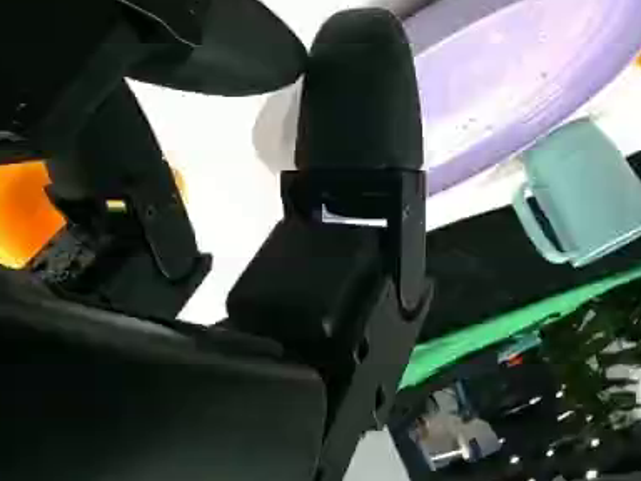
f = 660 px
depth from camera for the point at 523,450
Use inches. 161.1
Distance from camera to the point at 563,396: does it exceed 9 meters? Nope
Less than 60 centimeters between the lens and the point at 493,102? Yep
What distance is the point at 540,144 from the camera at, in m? 0.495
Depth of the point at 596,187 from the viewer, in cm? 47.4
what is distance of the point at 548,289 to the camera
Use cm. 96.9
